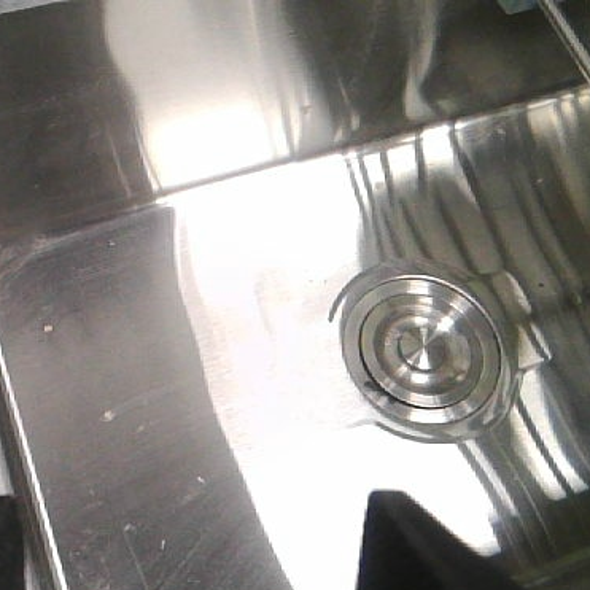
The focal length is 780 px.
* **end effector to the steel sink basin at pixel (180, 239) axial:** 43 cm.
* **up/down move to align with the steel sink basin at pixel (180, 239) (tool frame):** Down by 6 cm.
